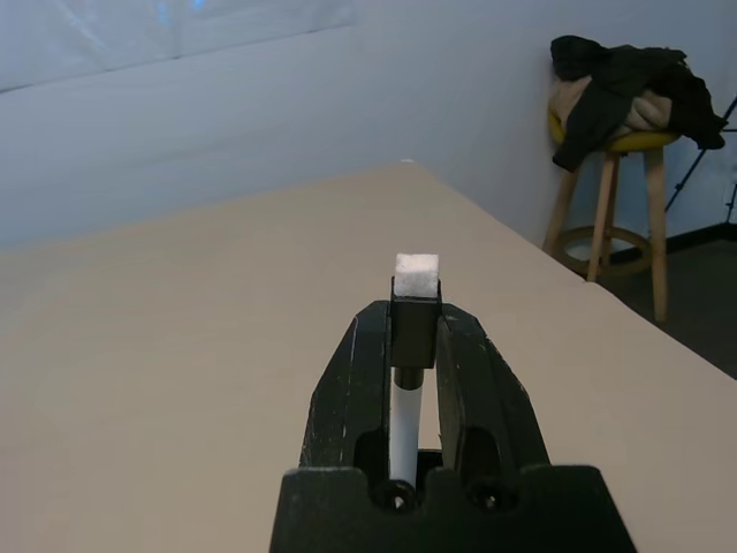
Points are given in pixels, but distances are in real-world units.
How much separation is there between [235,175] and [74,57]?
1.460 feet

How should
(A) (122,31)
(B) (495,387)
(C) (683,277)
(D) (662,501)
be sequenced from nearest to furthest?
(B) (495,387), (D) (662,501), (A) (122,31), (C) (683,277)

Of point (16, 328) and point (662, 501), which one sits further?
point (16, 328)

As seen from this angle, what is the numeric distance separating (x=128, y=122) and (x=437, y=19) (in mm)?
841

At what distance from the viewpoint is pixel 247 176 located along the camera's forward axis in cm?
126.2

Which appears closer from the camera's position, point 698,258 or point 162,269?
point 162,269

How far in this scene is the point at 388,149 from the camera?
134.4cm

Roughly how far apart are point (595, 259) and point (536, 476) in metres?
1.657

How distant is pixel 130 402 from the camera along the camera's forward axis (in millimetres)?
438

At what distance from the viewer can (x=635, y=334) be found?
415mm

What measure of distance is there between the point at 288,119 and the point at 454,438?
1.243 m

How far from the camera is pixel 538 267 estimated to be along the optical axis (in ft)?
1.765

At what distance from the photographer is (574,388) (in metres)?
0.371

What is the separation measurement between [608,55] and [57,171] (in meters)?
1.456

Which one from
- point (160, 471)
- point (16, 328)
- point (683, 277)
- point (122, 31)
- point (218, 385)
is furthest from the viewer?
point (683, 277)

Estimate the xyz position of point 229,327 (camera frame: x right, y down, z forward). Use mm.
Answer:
(-156, 60, 527)

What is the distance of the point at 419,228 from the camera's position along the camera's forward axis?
0.681 metres

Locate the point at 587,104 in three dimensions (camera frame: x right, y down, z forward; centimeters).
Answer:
(58.3, -44.8, 116.8)

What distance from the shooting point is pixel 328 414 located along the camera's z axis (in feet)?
0.271

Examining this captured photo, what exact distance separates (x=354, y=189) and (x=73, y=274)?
50.8cm

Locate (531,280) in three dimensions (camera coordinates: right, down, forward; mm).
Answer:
(192, 5, 518)

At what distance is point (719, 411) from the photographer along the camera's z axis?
330 millimetres

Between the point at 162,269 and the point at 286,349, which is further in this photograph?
the point at 162,269
